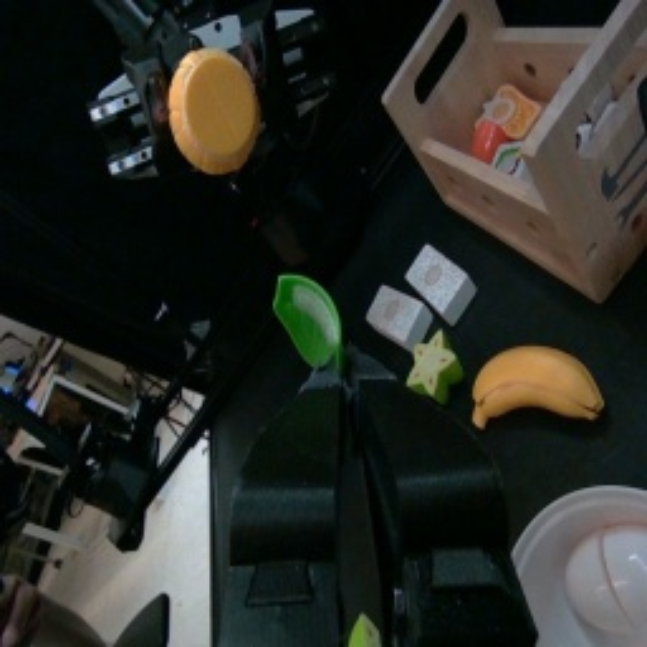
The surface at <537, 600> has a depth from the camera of 22.3 cm.
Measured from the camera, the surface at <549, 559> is 22.4 cm away.
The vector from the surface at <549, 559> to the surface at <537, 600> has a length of 1.9 cm.
